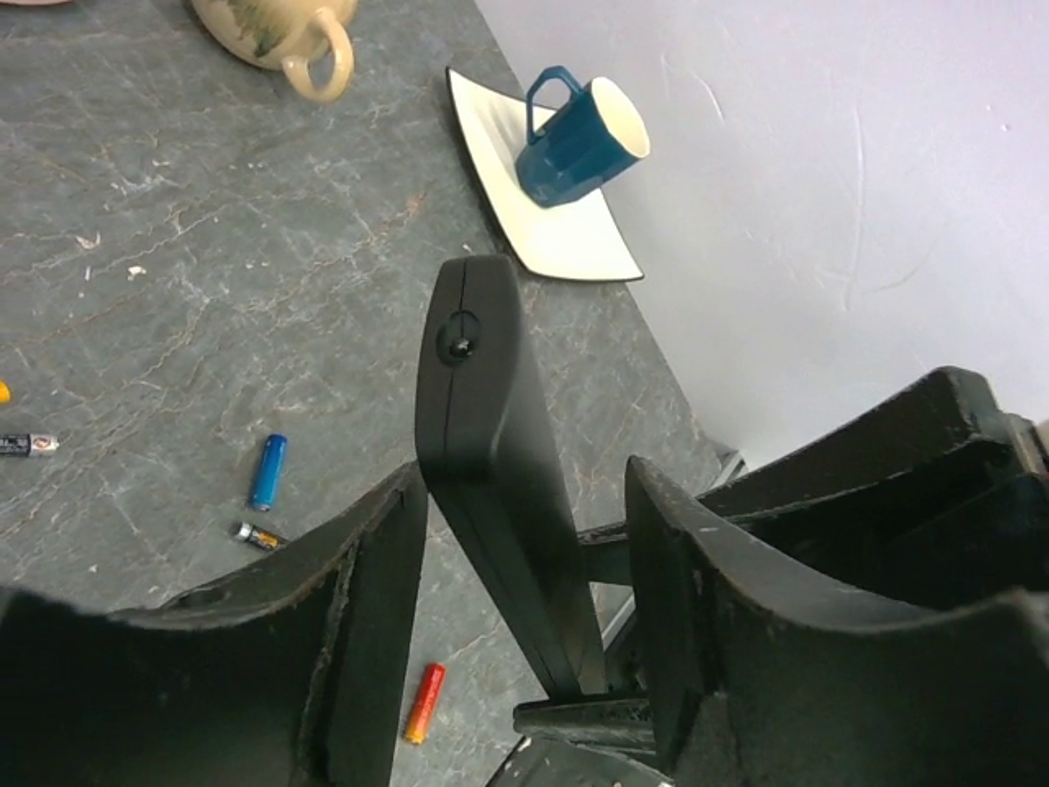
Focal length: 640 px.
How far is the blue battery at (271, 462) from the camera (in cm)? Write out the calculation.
Actual size ≈ 4.2 cm
Edge pixels: (259, 510), (278, 435)
Size in the image = √((278 - 259)² + (510 - 435)²) = 77 px
Distance = focal length · actual size / size in the image = 640 · 4.2 / 77 = 34.9 cm
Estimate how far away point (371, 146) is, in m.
0.509
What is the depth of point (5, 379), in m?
0.281
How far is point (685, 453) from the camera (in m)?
0.694
